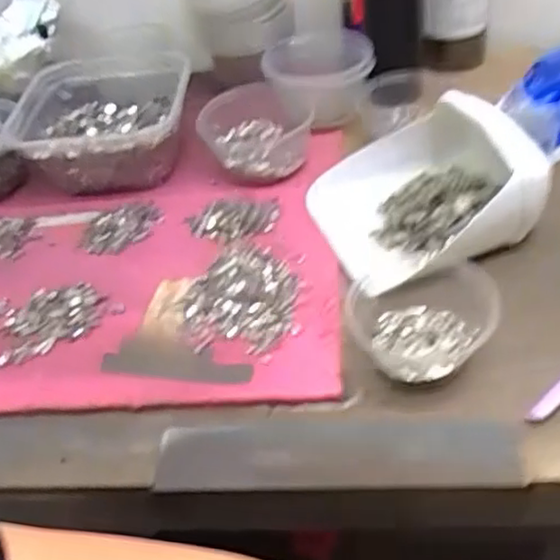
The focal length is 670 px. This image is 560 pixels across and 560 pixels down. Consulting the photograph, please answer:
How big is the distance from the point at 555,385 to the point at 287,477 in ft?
0.653

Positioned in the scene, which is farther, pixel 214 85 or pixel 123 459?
pixel 214 85

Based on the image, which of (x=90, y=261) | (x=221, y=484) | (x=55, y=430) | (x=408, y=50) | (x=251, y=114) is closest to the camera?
(x=221, y=484)

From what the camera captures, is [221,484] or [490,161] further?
[490,161]

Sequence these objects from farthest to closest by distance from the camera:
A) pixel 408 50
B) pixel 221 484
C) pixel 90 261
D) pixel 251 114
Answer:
1. pixel 408 50
2. pixel 251 114
3. pixel 90 261
4. pixel 221 484

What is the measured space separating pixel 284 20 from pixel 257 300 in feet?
1.109

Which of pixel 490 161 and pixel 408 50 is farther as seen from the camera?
pixel 408 50

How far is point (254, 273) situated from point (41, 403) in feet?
0.646

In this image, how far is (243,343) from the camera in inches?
20.59

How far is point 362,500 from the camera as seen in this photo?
1.442 ft

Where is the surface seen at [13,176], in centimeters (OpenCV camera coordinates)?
(-27.2, -10.5, 70.7)

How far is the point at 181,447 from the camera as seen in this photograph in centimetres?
46.9

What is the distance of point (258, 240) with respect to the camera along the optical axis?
61.4 cm

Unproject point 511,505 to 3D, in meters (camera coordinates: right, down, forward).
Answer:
(0.157, 0.153, 0.438)

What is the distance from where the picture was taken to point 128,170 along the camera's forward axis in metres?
0.689

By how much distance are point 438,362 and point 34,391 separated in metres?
0.311

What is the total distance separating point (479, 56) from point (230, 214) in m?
0.388

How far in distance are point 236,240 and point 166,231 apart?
73 mm

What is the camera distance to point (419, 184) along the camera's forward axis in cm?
62.2

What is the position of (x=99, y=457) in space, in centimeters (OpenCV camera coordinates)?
(-12.9, 12.8, 48.1)

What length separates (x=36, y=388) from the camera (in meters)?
0.530

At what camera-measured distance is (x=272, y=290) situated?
1.808 ft

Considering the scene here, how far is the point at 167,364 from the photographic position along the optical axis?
522 millimetres
